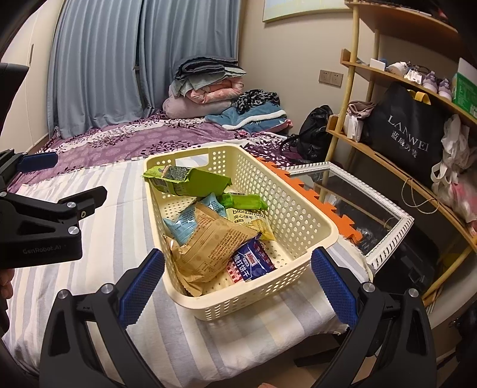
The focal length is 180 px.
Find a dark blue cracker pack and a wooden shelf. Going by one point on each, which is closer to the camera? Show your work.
Dark blue cracker pack: at (250, 264), depth: about 18.4 cm
Wooden shelf: at (394, 169), depth: about 44.0 cm
Depths: 18.4 < 44.0
Closer: dark blue cracker pack
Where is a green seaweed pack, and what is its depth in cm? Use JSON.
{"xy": [190, 179], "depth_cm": 24.2}
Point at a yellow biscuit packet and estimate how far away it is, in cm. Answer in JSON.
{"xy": [249, 216], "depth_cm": 27.1}
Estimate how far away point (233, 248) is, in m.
0.192
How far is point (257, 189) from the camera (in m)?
0.325
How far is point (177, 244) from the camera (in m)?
0.188
